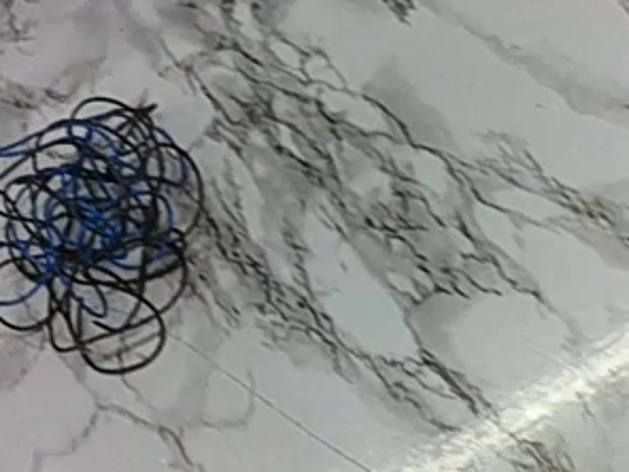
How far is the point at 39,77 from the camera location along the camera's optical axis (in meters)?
0.367

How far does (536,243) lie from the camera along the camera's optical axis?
0.294 m

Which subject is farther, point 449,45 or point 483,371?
point 449,45

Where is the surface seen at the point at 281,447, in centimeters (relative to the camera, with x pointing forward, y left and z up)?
(28.0, 1.4, -8.3)

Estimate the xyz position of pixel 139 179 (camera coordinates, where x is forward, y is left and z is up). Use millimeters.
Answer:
(331, 81, 25)

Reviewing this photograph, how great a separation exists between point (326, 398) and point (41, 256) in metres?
0.146

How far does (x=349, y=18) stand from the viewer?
350 millimetres

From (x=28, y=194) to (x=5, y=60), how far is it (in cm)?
9.0

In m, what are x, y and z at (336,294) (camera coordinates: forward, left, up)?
(0.299, -0.009, -0.024)

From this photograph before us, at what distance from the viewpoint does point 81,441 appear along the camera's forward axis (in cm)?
29.3

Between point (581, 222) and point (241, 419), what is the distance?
162 mm

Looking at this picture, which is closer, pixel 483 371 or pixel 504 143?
pixel 483 371

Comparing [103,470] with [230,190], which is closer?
[103,470]

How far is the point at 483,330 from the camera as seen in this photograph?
0.284m

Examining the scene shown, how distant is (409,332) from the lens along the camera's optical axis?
0.949 feet

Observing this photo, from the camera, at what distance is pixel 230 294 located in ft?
1.007

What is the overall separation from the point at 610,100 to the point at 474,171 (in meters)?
0.074

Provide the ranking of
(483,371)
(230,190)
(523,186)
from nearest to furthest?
1. (483,371)
2. (523,186)
3. (230,190)

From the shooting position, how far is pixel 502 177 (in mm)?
306

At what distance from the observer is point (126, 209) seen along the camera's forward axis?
12.81 inches

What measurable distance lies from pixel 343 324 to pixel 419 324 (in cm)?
3.1

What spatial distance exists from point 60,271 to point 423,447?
0.572 ft

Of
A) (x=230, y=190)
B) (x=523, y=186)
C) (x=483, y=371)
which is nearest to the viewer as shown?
(x=483, y=371)
